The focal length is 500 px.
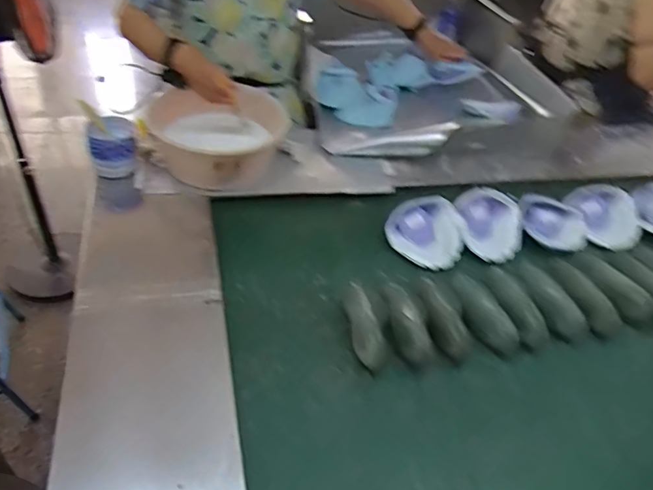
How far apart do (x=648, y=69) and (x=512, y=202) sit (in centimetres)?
73.9

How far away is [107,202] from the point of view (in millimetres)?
1073

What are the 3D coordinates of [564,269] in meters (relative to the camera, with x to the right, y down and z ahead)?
(0.483, 0.050, 1.055)

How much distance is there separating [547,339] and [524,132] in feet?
2.121

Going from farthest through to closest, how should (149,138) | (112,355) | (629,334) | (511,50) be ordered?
(511,50)
(149,138)
(629,334)
(112,355)

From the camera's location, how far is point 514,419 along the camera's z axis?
2.684 ft

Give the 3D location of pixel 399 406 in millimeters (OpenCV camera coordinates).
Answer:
(114, 255, 800)

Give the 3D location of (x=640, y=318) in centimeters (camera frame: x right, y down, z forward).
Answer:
(58.4, 13.7, 97.7)

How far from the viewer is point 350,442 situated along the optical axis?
2.464ft

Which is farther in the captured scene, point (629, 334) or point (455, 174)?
point (455, 174)

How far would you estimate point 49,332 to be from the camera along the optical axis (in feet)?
5.377

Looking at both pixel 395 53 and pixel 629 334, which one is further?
pixel 395 53

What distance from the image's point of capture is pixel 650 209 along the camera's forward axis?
1.287m

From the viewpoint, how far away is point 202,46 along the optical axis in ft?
3.983

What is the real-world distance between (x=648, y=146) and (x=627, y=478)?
122.4 cm

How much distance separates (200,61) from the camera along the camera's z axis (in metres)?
1.064

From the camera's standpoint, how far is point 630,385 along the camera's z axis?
89.2 centimetres

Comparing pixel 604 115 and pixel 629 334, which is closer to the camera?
pixel 629 334

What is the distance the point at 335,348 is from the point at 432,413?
187 millimetres

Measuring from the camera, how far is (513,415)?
822 millimetres

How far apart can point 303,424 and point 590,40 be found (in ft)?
4.386

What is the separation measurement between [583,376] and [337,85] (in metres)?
0.948

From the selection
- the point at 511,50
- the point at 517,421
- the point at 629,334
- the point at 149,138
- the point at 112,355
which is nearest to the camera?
the point at 112,355
